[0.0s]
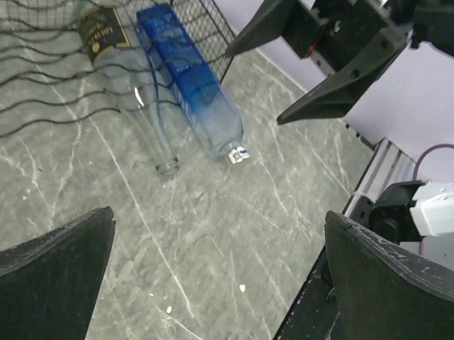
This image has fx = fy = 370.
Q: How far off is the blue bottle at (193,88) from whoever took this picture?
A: about 0.556 m
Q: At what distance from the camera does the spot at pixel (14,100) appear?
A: about 0.514 m
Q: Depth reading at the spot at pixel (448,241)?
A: about 0.710 m
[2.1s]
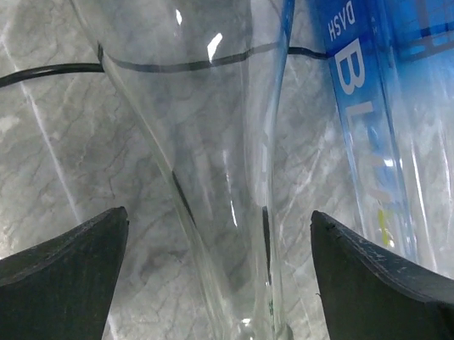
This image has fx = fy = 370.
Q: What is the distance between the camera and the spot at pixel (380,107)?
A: about 0.141 m
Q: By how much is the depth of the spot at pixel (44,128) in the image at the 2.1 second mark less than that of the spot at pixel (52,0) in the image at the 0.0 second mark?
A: 0.475 m
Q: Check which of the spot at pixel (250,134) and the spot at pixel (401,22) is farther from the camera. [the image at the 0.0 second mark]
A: the spot at pixel (250,134)
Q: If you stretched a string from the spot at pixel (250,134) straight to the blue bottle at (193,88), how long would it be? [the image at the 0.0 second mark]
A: about 0.147 m
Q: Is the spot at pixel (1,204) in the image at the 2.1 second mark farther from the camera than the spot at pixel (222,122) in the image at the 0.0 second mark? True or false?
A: false
